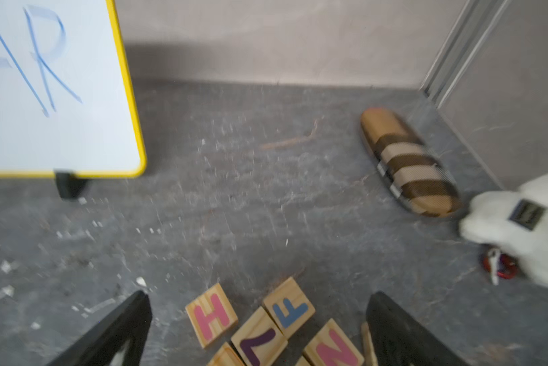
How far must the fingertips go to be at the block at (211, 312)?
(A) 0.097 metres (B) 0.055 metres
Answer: (A) 0.097 metres
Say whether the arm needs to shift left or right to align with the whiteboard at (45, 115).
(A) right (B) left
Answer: (B) left
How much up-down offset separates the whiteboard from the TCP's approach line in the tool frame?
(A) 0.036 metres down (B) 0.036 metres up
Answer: (B) 0.036 metres up
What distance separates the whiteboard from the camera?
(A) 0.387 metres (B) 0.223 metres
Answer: (B) 0.223 metres
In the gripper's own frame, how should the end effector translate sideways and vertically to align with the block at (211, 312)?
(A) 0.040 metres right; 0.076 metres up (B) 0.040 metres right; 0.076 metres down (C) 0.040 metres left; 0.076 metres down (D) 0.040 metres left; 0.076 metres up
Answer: (C) 0.040 metres left; 0.076 metres down
